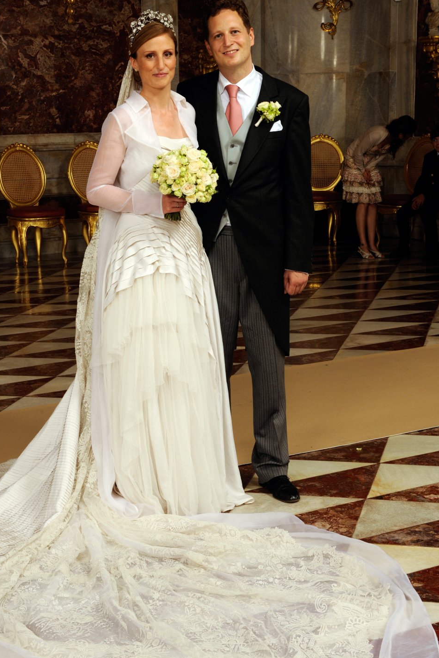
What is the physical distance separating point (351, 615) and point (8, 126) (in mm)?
9722

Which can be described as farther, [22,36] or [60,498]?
[22,36]

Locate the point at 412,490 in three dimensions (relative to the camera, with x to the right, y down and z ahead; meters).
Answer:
(0.72, 0.60, 3.51)

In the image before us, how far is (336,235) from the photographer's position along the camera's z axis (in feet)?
40.0

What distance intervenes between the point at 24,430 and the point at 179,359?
1440mm

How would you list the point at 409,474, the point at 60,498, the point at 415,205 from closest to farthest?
1. the point at 60,498
2. the point at 409,474
3. the point at 415,205

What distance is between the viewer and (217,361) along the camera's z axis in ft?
11.0

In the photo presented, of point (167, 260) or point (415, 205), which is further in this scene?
point (415, 205)

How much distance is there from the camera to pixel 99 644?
91.9 inches

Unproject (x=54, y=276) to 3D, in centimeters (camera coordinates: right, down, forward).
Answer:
(-171, -54, 976)

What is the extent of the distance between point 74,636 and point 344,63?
11114mm

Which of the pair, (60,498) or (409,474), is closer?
(60,498)

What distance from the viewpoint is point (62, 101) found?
453 inches

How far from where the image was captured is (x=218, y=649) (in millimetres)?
2277

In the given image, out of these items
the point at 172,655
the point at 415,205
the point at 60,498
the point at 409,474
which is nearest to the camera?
the point at 172,655

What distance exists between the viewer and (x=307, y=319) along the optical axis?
7.17 meters

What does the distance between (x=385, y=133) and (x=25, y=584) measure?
331 inches

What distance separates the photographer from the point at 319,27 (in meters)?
12.3

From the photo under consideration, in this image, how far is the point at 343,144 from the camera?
12646 millimetres

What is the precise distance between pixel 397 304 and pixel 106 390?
4924 mm

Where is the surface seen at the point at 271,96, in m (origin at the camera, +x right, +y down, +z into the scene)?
(0.18, -0.81, 3.31)

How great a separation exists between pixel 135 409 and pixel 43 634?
89 centimetres

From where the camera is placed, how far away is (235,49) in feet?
10.6
